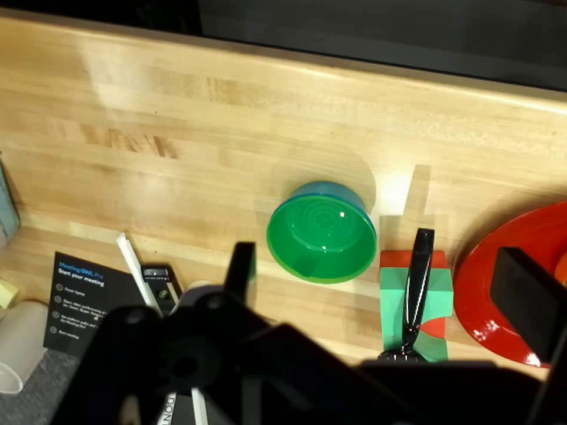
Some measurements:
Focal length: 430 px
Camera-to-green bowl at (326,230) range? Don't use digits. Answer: twenty inches
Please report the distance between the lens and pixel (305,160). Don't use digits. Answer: nineteen inches
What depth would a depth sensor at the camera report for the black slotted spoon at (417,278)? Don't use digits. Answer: seventeen inches
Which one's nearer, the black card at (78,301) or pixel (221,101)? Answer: pixel (221,101)
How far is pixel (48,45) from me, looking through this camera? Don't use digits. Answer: eighteen inches
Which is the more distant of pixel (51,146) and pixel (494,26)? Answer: pixel (494,26)
